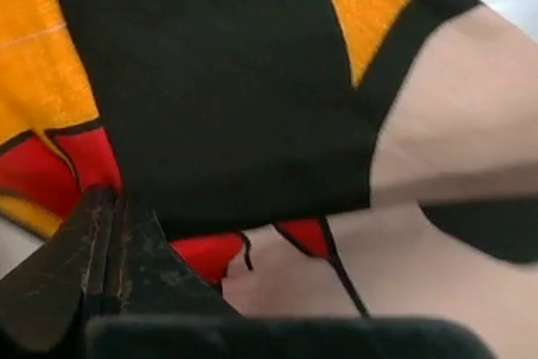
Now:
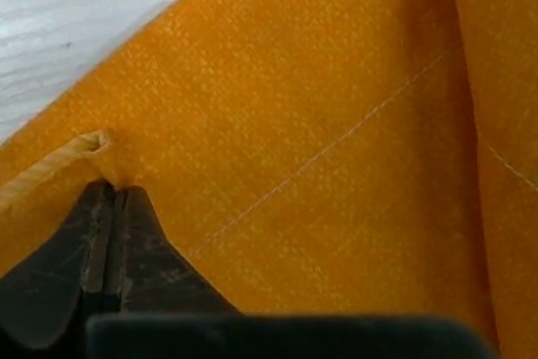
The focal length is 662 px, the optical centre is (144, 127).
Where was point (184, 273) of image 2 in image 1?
on the gripper
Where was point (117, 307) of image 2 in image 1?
on the gripper
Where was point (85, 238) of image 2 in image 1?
on the gripper
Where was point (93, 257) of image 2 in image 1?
on the gripper
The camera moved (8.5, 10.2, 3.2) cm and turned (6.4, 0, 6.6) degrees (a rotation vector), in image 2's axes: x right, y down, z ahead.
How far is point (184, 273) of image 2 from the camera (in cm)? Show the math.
Match in image 1: it moves with the camera, so can't triangulate
Depth ≈ 9.3 cm
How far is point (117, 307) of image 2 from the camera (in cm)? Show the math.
Match in image 1: it moves with the camera, so can't triangulate
Depth ≈ 8.2 cm
